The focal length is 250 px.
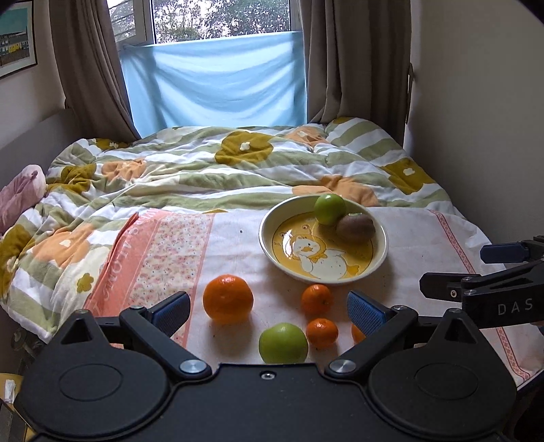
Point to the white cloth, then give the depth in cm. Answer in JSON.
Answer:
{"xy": [425, 245], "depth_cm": 39.1}

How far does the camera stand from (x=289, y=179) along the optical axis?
0.89m

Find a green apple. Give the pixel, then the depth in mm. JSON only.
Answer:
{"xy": [330, 209], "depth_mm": 404}

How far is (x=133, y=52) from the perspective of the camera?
112.3 cm

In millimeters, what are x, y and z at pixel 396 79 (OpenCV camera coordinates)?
(738, -901, 1110)

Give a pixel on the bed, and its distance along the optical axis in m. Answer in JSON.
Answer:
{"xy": [211, 163], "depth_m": 1.021}

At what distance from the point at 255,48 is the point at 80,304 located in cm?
153.1

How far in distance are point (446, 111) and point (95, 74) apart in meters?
1.93

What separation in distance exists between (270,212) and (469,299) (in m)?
0.34

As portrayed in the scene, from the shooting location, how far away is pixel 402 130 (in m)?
1.29

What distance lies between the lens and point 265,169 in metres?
0.94

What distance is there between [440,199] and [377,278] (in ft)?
1.90

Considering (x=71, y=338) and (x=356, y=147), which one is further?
(x=356, y=147)

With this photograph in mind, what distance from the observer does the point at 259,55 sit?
4.070 feet

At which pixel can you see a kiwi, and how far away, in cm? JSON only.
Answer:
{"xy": [355, 227], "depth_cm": 37.3}

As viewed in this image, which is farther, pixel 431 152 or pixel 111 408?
pixel 431 152

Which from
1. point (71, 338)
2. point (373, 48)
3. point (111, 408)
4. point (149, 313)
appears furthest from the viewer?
point (373, 48)

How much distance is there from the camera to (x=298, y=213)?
1.481ft

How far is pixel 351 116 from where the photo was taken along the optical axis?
3.921 feet

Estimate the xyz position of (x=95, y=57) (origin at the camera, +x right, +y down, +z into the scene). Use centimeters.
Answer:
(-102.6, -105.7, 94.9)

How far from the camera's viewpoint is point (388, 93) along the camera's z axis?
119.0 cm
